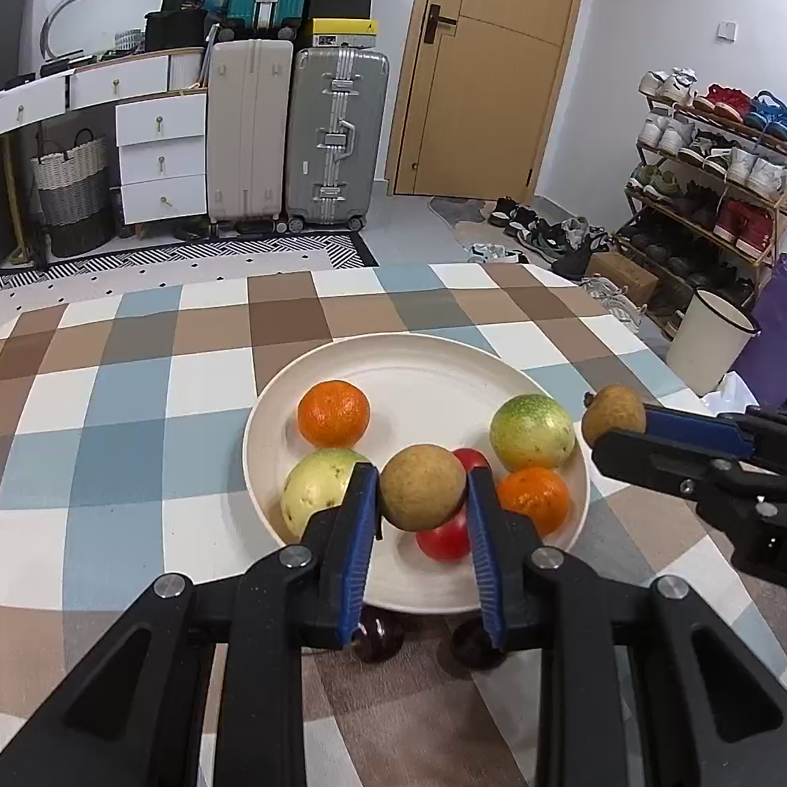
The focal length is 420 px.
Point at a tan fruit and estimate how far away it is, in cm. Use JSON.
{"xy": [423, 483], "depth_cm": 12.4}
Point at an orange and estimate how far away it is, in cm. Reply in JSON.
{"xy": [332, 412], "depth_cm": 25.8}
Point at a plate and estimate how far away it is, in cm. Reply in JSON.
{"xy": [431, 388], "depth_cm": 34.1}
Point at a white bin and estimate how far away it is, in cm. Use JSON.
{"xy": [711, 336], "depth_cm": 119.8}
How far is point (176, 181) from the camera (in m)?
1.446
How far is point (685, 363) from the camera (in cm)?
133.4
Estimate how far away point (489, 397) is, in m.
0.341
